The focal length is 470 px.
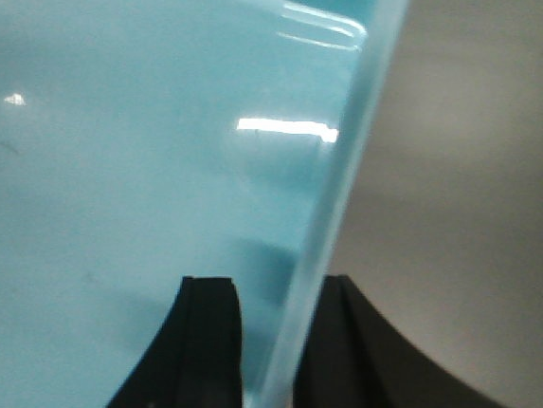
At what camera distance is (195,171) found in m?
0.200

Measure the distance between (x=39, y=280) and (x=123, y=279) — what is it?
0.113 feet

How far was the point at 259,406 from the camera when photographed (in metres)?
0.116

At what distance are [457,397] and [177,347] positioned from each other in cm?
4.6

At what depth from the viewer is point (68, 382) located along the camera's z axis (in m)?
0.197

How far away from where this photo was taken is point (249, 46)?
196mm

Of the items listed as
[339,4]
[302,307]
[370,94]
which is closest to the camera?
[302,307]

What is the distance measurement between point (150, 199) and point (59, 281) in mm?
51

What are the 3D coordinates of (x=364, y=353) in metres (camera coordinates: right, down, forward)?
(0.015, 0.025, 0.080)

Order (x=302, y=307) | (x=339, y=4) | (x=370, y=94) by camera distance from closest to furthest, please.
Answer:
1. (x=302, y=307)
2. (x=339, y=4)
3. (x=370, y=94)

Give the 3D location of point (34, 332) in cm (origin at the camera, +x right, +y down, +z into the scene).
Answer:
(-9.8, 5.3, 19.7)

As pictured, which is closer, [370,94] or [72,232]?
[72,232]

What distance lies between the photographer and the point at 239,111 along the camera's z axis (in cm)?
19.8

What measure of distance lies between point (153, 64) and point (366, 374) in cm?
16.0

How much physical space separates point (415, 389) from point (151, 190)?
152mm

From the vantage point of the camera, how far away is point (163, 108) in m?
0.196

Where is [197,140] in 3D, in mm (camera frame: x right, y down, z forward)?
(-32, -27, 198)

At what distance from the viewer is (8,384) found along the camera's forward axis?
0.633 feet

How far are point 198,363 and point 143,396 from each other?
0.036ft

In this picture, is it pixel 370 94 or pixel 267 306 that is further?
pixel 370 94

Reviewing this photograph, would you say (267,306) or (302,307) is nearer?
(302,307)

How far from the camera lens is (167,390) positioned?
73 mm

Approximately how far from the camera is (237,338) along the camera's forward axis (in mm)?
90
